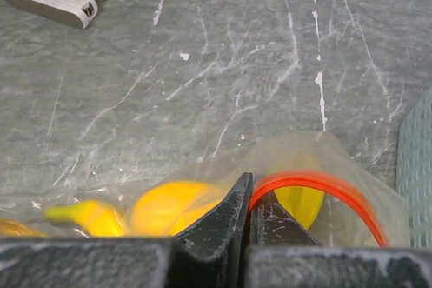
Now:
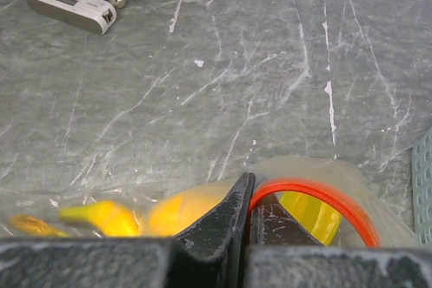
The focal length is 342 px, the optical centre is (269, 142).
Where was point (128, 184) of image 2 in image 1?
[112, 183]
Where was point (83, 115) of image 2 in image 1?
[64, 113]
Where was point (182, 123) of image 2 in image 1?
[168, 119]
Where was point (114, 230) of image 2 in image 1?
[99, 230]
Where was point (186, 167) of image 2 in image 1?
[172, 164]
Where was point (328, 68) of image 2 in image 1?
[318, 58]
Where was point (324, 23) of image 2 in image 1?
[314, 12]
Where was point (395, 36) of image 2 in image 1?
[388, 23]
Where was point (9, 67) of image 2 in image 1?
out of view
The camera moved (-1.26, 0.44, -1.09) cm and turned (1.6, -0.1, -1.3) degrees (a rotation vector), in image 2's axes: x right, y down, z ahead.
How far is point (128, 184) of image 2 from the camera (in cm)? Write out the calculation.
Same point in image 1: (112, 183)
Lens distortion: small
With the camera's turn undone = (112, 183) rotated by (-1.6, 0.1, 1.3) degrees = (111, 189)
Shift in x = 111 - 128 = -17 px
Pixels from centre = 111 - 269 = -158 px
Depth = (focal length × move right - pixels from centre × move ahead) / shift = (342 × (-1.26) - (-158) × (-1.09)) / (-17) = (-430.92 - 172.22) / (-17) = -603.14 / (-17) = 35.5 cm
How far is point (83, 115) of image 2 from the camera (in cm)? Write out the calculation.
Same point in image 1: (64, 113)
Lens distortion: small
With the camera's turn undone = (64, 113) rotated by (-1.6, 0.1, 1.3) degrees = (66, 118)
Shift in x = 66 - 83 = -17 px
Pixels from centre = 66 - 269 = -203 px
Depth = (focal length × move right - pixels from centre × move ahead) / shift = (342 × (-1.26) - (-203) × (-1.09)) / (-17) = (-430.92 - 221.27) / (-17) = -652.19 / (-17) = 38.4 cm
